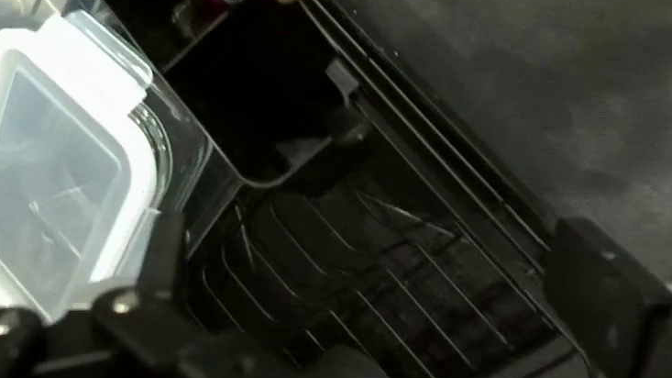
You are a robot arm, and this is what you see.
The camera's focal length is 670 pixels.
Which is nearer to the camera, would you say: point x=127, y=339 or point x=172, y=262? Format: JSON
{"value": "point x=127, y=339"}
the camera and the black utensil holder @ x=247, y=115 more than 800 millimetres apart? Format: JSON
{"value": false}
Would point x=447, y=370 be more than 190 millimetres from the camera in this shot? Format: JSON
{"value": true}
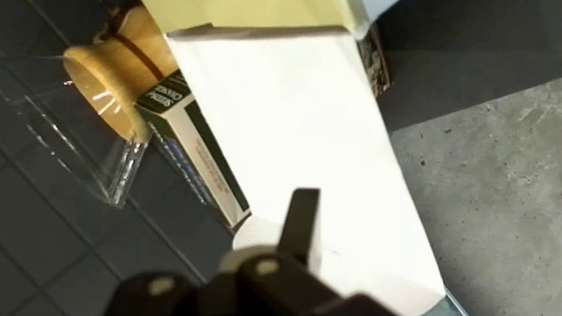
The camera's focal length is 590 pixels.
Which is nearer to the camera, would you say: the wooden collar @ x=122, y=82 or point x=483, y=219? Format: JSON
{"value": "wooden collar @ x=122, y=82"}
the camera and the small green-and-cream carton @ x=203, y=152 more than 900 millimetres apart? Format: JSON
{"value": false}
Would point x=533, y=26 be more than 570 millimetres from the camera in this shot? Format: JSON
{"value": false}
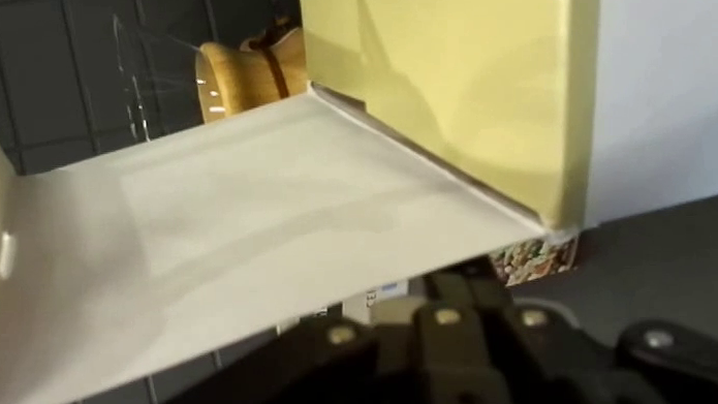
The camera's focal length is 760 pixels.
Which is nearer to the camera, would you say: point x=597, y=178 or point x=164, y=67? Format: JSON
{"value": "point x=597, y=178"}
the camera and point x=368, y=269 more than 100 millimetres apart? Format: JSON
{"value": true}
Would point x=551, y=110 be more than 70 millimetres from the camera in this shot? Format: JSON
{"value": true}
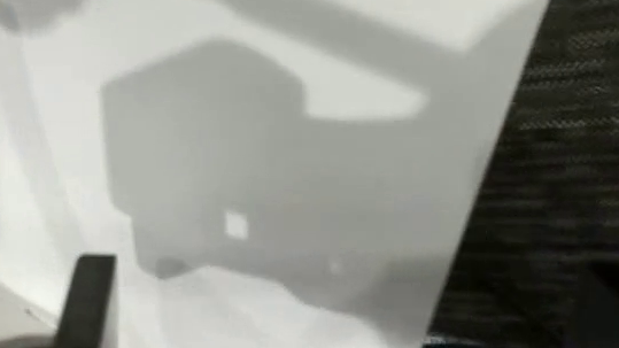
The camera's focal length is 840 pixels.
Which is nearer to the camera, would you say: the cardboard box @ x=203, y=136 or point x=521, y=144? Format: JSON
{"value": "cardboard box @ x=203, y=136"}
the camera and point x=168, y=142 more than 70 millimetres apart? Format: JSON
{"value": true}
Would point x=98, y=98 be more than 74 millimetres from the camera in this shot? Format: JSON
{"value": true}
